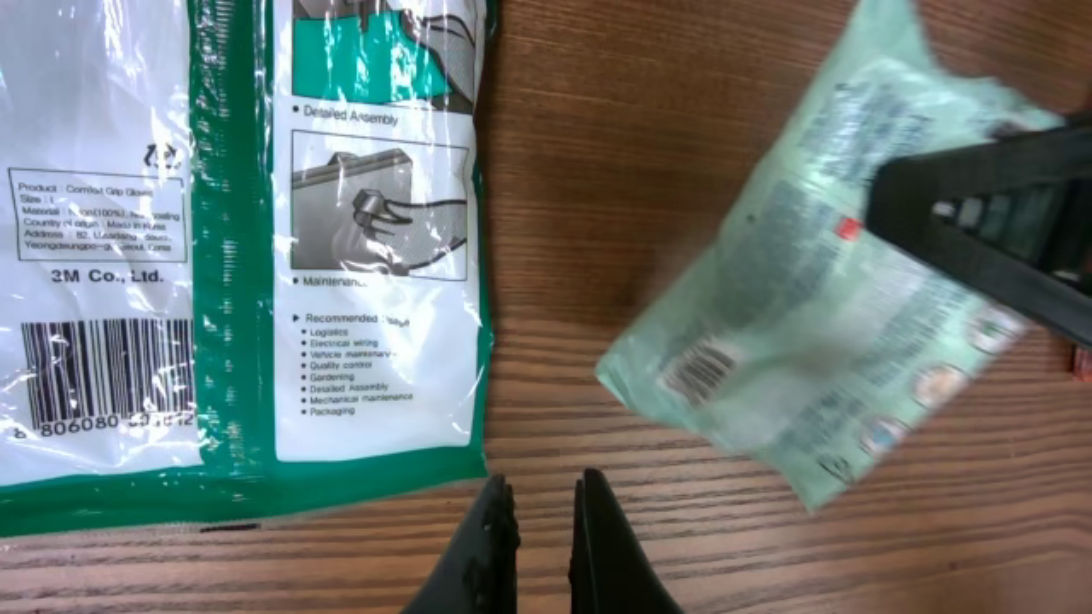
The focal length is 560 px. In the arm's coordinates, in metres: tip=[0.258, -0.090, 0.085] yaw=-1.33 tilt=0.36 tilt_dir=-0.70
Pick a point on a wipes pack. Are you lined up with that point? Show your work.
Wipes pack: at (809, 341)
Where the gripper would land: (465, 350)
Error right in the picture ≈ 0.089 m
Error up in the picture ≈ 0.010 m
Picture right, in the arm's axes = (cos(yaw), sin(yaw)) = (cos(-1.33), sin(-1.33)) = (0.238, -0.971)
Picture up, in the arm's axes = (-sin(yaw), cos(yaw)) = (0.971, 0.238)
Move = error right * picture right + error up * picture up = 0.089 * (0.238, -0.971) + 0.010 * (0.971, 0.238) = (0.031, -0.084) m
Target = tip + move = (0.258, -0.090) + (0.031, -0.084) = (0.289, -0.174) m
Distance to move = sqrt(0.031^2 + (-0.084)^2) = 0.090 m
Lined up (within 0.02 m)? 0.090 >= 0.02, so no
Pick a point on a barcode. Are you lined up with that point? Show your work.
Barcode: at (108, 365)
Where the gripper would land: (465, 350)
Error right in the picture ≈ -0.096 m
Error up in the picture ≈ 0.005 m, after correcting for the viewing angle (in raw pixels, the point is below the landing spot)
Picture right, in the arm's axes = (cos(yaw), sin(yaw)) = (cos(-1.33), sin(-1.33)) = (0.238, -0.971)
Picture up, in the arm's axes = (-sin(yaw), cos(yaw)) = (0.971, 0.238)
Move = error right * picture right + error up * picture up = -0.096 * (0.238, -0.971) + 0.005 * (0.971, 0.238) = (-0.018, 0.094) m
Target = tip + move = (0.258, -0.090) + (-0.018, 0.094) = (0.240, 0.004) m
Distance to move = sqrt((-0.018)^2 + 0.094^2) = 0.096 m
Lined up (within 0.02 m)? 0.096 >= 0.02, so no
